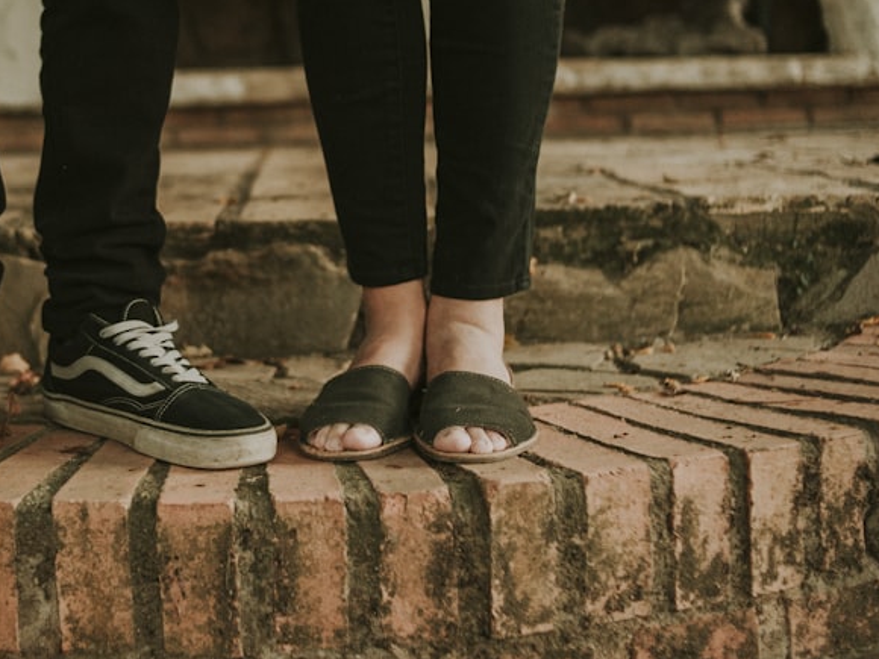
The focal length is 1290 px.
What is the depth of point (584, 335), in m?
1.402
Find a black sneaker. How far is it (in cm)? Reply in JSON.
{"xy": [152, 396], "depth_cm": 104.6}
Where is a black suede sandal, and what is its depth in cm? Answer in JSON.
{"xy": [473, 412], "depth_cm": 101.2}
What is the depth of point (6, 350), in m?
1.430
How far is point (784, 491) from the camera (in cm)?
99.1
